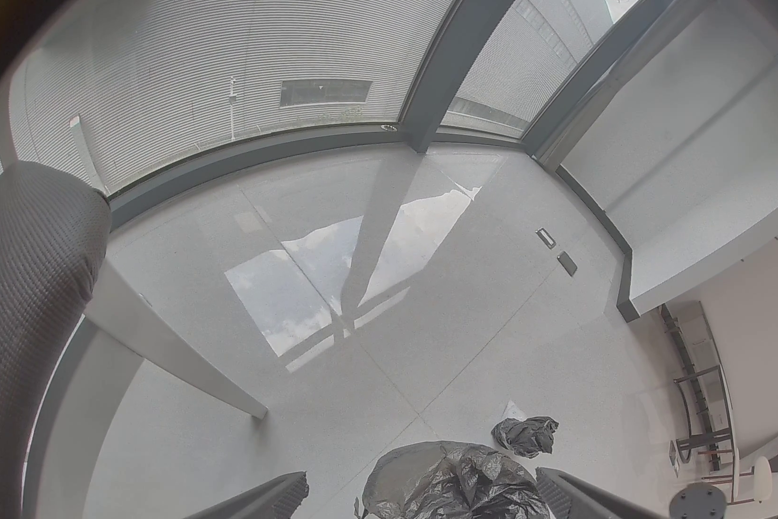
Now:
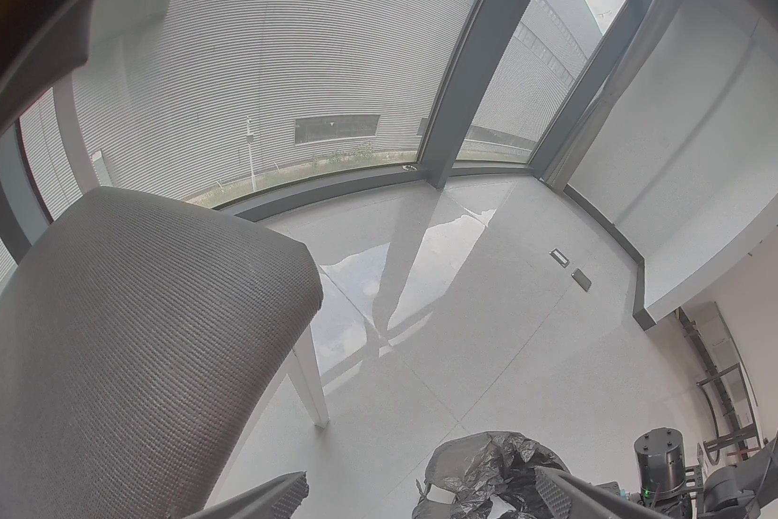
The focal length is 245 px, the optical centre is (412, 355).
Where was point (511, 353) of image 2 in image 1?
[485, 338]
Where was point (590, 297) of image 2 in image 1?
[574, 282]
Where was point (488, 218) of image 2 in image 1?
[475, 192]
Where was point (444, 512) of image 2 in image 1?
out of view
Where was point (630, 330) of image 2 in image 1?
[612, 320]
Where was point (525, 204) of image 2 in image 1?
[514, 179]
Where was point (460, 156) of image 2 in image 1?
[445, 121]
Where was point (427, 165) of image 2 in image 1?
[408, 127]
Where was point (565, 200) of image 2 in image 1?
[556, 182]
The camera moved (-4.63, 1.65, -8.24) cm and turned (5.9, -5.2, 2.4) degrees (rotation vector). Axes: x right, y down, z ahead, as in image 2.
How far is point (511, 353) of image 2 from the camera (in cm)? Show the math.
Match in image 1: (485, 338)
Lens distortion: small
Without the rotation = (485, 338) rotated by (-5.9, 5.2, -2.4) degrees = (509, 360)
Shift in y = 360 - 353 = 7 px, too small to triangulate
Depth by eye ≈ 73.0 cm
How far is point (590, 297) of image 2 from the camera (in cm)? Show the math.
Match in image 1: (574, 282)
Lens distortion: too large to triangulate
Depth by eye ≈ 107.2 cm
